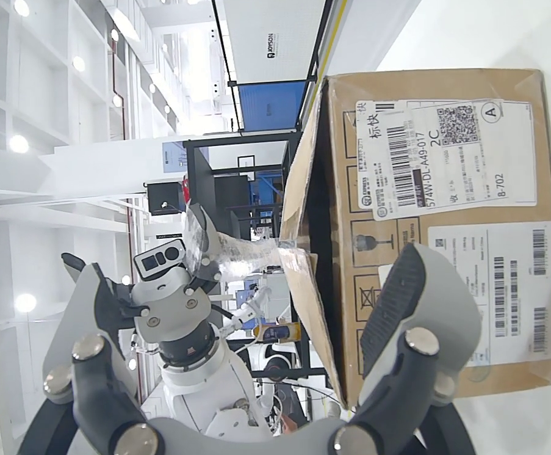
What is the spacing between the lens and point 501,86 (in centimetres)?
21.1

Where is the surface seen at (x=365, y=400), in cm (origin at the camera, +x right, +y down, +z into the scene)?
(2.1, 4.1, 7.1)

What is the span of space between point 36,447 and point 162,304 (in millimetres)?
217

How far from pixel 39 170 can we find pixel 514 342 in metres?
5.606

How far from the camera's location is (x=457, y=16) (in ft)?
0.954

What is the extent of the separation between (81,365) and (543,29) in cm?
32.3

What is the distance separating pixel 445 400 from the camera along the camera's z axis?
0.250 ft

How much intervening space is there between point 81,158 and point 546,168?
5.134 meters

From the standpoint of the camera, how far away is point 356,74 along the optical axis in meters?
0.209

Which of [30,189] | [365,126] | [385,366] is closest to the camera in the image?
[385,366]

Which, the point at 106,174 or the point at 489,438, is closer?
the point at 489,438

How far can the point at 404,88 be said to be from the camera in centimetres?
20.9

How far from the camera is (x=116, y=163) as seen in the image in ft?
13.807

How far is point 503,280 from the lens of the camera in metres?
0.211

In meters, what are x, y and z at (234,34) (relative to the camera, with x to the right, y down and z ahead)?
(-0.391, -1.812, 2.695)

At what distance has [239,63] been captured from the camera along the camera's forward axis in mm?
3066

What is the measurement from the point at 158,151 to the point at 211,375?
4.360 meters

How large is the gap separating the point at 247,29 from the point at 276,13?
11.84 inches

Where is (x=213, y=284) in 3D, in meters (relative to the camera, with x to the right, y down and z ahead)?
(-0.061, 0.057, 0.291)

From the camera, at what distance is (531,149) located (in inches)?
8.28

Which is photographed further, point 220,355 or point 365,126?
point 220,355

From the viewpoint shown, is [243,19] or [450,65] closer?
[450,65]

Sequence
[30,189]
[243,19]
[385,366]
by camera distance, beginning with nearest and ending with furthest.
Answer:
[385,366], [243,19], [30,189]
